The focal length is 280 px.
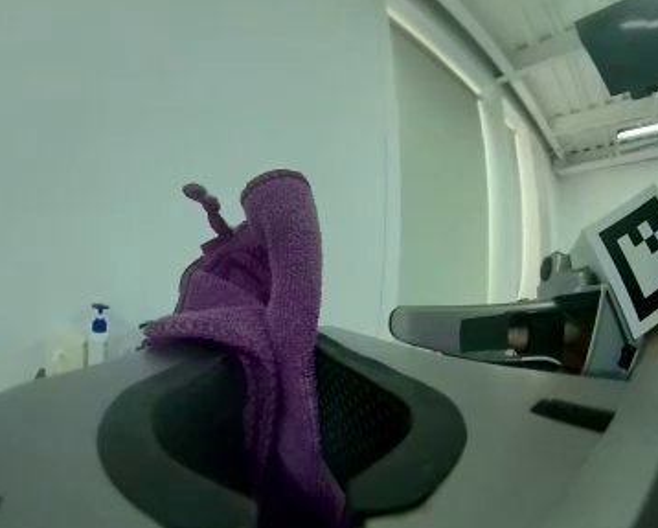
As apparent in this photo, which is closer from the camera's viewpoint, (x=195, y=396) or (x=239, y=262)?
(x=195, y=396)

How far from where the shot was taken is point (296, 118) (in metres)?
0.78

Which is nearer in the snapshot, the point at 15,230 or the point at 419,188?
the point at 15,230

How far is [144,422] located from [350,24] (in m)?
1.35

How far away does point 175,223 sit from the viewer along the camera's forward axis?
23.43 inches

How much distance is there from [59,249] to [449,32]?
2.42m

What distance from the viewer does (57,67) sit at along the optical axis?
33.3 centimetres

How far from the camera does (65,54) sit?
0.34 meters

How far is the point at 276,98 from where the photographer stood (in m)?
0.73

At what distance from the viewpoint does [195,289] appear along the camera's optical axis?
96 millimetres

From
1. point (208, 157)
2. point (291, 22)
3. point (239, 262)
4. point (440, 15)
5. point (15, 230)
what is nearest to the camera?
point (239, 262)

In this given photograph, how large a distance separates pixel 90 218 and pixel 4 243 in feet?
0.69

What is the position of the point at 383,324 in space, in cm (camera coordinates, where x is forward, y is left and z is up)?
(112.9, -21.1, -23.6)

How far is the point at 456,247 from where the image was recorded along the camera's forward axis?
6.188 ft

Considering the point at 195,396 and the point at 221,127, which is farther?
the point at 221,127

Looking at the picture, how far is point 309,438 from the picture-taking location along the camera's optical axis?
104 millimetres

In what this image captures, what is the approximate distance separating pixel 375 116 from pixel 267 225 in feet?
3.62

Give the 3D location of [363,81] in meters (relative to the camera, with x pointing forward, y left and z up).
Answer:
(0.969, -0.168, 0.711)

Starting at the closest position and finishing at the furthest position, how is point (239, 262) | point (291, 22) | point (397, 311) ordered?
1. point (239, 262)
2. point (397, 311)
3. point (291, 22)

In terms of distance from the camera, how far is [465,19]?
54.92 inches

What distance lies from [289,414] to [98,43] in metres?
0.83

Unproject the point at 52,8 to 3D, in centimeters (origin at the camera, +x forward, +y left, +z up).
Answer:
(26.8, 66.8, 60.2)

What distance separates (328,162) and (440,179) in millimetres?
1099
